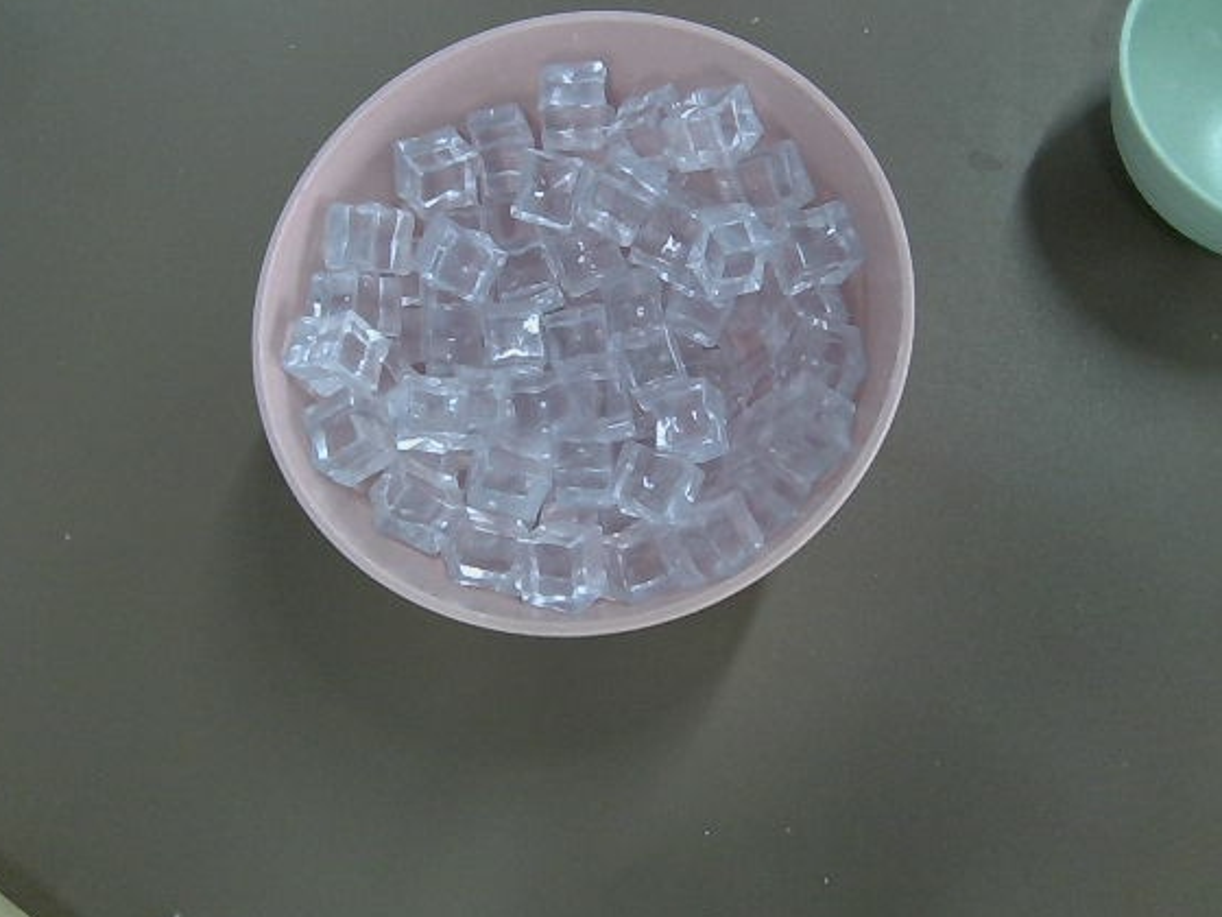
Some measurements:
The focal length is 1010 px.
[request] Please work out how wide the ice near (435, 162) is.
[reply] Roughly 30 mm
